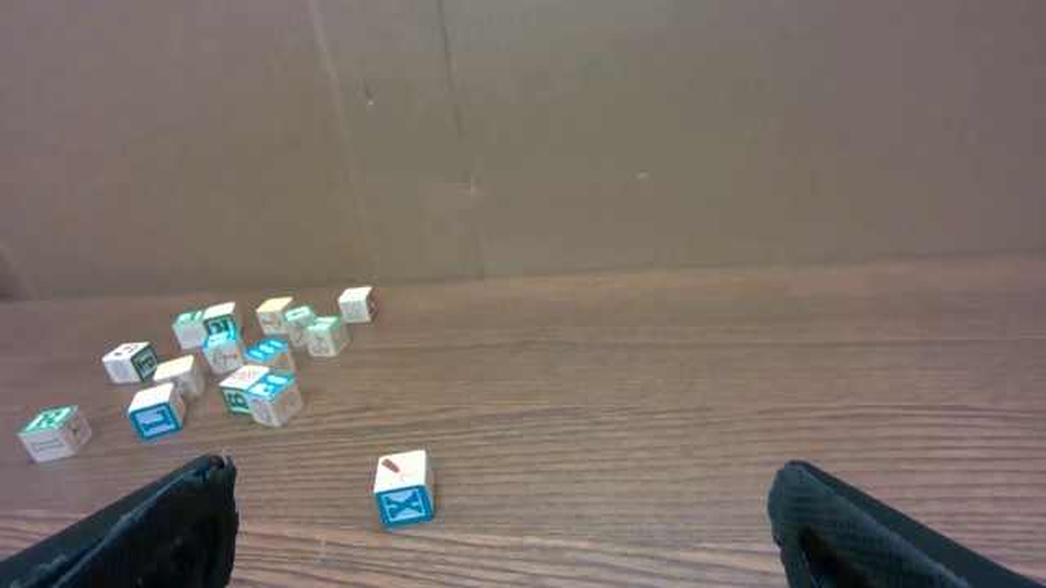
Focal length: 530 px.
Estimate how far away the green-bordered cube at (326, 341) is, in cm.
54.3
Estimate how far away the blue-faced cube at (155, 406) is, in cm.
44.3
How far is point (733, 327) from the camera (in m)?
0.48
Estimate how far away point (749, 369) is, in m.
0.42
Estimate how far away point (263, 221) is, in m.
0.68
